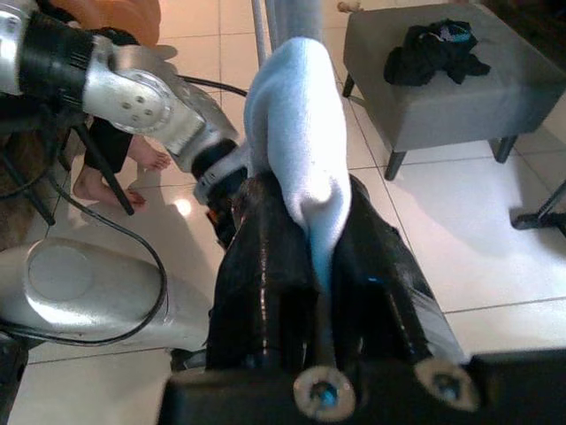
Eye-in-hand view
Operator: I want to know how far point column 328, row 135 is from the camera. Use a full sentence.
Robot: The distance between the lens and point column 328, row 135 is 6.5 cm.
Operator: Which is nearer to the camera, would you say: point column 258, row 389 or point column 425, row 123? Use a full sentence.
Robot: In the comparison between point column 258, row 389 and point column 425, row 123, the closer to the camera is point column 258, row 389.
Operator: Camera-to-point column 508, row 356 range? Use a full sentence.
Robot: Along the camera's viewing axis, point column 508, row 356 is 6.1 cm out.
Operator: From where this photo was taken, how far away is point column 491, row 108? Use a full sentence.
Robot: From the lens, point column 491, row 108 is about 96.5 cm away.
